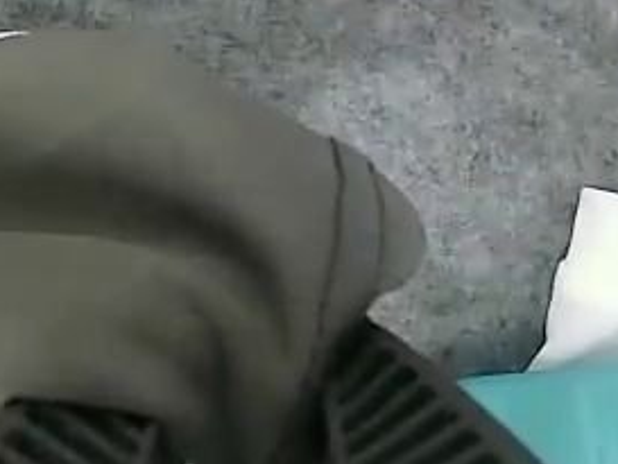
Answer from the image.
Q1. What's the depth of the surface at (x=533, y=338) in this frame? Give it in cm. A rough figure will do. Number only.
A1. 25

Q2. Is the surface at (x=263, y=358) less than 20 cm from the camera? Yes or no?
A2. yes

Q3. What's the camera depth reading for the surface at (x=616, y=100)? Give it in cm. A rough figure will do. Number only.
A3. 25

Q4. Looking at this photo, would you say the surface at (x=155, y=365) is nearer to the camera than the surface at (x=367, y=130)? Yes or no?
A4. yes

Q5. Say how far the surface at (x=367, y=130) is from the surface at (x=159, y=336). Give it in cm. A rough figure will do. Number only.
A5. 14

Q6. Could you figure out which of the surface at (x=548, y=322) and the surface at (x=159, y=336) is farther away?
A6. surface at (x=548, y=322)

Q7. Distance between the surface at (x=533, y=338) and the surface at (x=155, y=365) please
Give it in cm. A rough figure will do. Number only.
A7. 16

